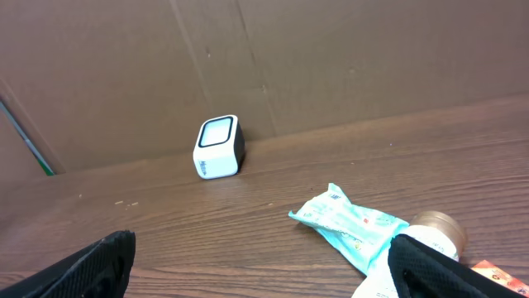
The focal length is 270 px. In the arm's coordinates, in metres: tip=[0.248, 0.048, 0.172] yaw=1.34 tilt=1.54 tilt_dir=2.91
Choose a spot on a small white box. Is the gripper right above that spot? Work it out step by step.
Small white box: pixel (219, 147)
Spot straight below the gripper: below the image
Gap right in the image: about -0.125 m
Gap up in the image: about 0.404 m
Image right, in the arm's axes = (cos(yaw), sin(yaw)) = (cos(1.34), sin(1.34)) = (0.229, 0.973)
Image up, in the arm's axes = (-sin(yaw), cos(yaw)) = (-0.973, 0.229)
Move = gap right * image right + gap up * image up = -0.125 * (0.229, 0.973) + 0.404 * (-0.973, 0.229) = (-0.422, -0.029) m
New position = tip + move = (0.248, 0.048) + (-0.422, -0.029) = (-0.174, 0.019) m
Length of the move = sqrt((-0.422)^2 + (-0.029)^2) = 0.423 m
Lined up (within 0.02 m)? 0.423 >= 0.02, so no
